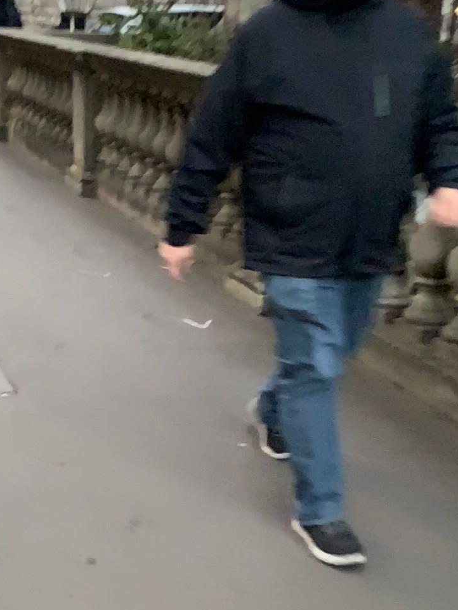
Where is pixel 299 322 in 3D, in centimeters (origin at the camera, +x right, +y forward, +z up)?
(19, 271, -5)

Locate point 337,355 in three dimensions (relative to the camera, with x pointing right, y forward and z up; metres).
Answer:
(0.31, 2.85, -0.14)

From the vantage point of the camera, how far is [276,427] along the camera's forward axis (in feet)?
9.55

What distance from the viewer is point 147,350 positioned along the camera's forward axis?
417 centimetres

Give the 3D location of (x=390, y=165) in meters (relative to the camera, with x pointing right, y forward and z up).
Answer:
(0.42, 2.66, 0.36)

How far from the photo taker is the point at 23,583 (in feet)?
8.06

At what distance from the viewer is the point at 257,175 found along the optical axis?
267cm

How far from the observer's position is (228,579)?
8.30 feet

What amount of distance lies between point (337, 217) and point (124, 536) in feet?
3.38

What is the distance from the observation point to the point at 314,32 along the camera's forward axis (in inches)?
103

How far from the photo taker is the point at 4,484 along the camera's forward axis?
2969 millimetres

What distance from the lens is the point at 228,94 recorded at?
269cm

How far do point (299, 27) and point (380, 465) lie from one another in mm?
1404

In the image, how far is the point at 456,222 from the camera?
367 centimetres
